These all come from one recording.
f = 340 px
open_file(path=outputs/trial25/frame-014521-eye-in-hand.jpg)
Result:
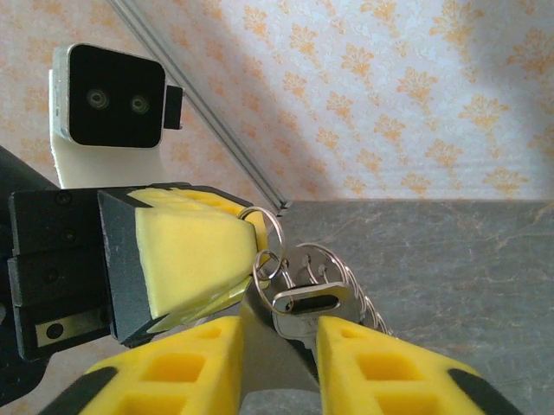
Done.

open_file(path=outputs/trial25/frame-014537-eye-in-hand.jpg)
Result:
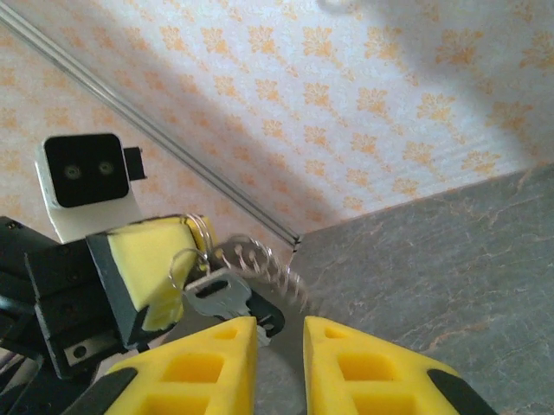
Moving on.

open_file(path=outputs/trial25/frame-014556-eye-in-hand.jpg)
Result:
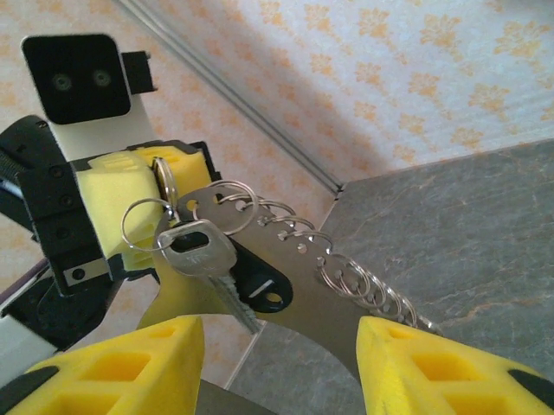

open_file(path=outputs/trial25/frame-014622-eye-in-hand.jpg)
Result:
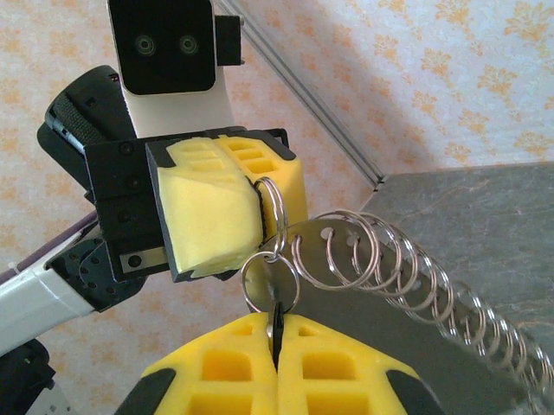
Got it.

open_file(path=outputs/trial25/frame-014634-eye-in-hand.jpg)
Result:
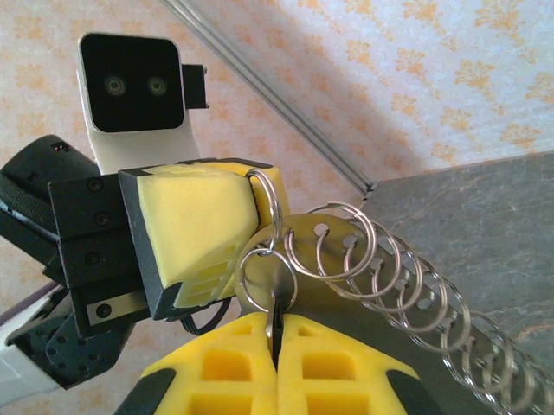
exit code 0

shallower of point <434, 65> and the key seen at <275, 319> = key seen at <275, 319>
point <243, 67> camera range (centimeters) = 79.3
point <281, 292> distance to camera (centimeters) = 10.2
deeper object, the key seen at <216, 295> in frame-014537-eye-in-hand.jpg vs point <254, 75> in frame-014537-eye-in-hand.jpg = point <254, 75> in frame-014537-eye-in-hand.jpg
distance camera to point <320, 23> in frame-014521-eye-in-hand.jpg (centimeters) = 49.4
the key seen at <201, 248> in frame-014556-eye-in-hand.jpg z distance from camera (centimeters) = 11.5
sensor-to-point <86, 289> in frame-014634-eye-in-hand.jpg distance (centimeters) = 14.0
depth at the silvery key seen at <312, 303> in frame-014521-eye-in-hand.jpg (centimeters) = 9.7
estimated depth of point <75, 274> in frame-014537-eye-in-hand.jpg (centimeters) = 17.8
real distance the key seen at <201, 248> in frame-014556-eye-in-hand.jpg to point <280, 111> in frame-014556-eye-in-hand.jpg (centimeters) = 75.7
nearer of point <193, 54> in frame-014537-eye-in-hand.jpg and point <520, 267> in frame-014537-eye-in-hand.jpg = point <520, 267> in frame-014537-eye-in-hand.jpg
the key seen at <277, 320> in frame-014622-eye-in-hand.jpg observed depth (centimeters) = 8.5
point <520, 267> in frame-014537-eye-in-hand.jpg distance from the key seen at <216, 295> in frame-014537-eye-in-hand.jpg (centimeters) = 43.0
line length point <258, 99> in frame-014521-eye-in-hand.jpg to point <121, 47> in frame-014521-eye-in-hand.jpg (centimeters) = 31.3
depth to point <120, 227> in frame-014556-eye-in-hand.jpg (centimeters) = 12.2
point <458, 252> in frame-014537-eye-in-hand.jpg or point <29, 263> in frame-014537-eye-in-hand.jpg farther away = point <458, 252> in frame-014537-eye-in-hand.jpg
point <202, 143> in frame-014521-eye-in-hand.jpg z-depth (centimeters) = 83.5
